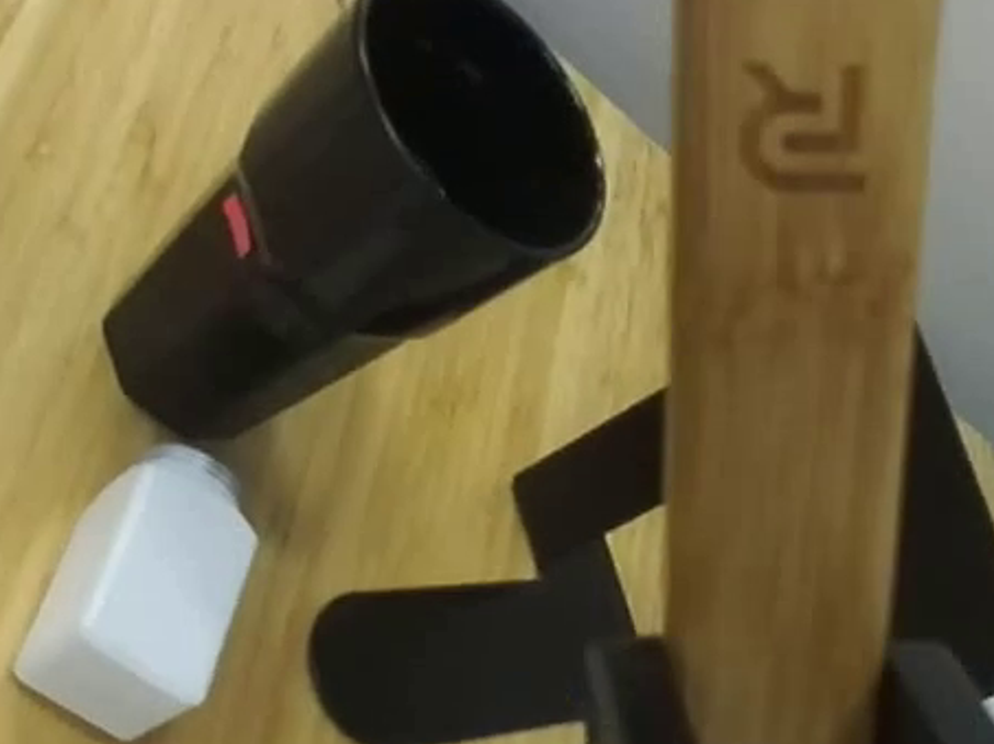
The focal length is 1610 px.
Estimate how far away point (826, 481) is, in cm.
15.4
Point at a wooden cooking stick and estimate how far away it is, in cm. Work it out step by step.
Location: (804, 47)
Edge pixels: (671, 364), (909, 382)
Size in pixels = √((909 - 671)² + (382 - 364)²) = 239 px
Physical size ≈ 2.2 cm
Distance from the camera = focal length × physical size / size in pixels = 1610 × 2.2 / 239 = 14.8 cm
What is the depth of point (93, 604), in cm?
36.5
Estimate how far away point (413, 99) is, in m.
0.40
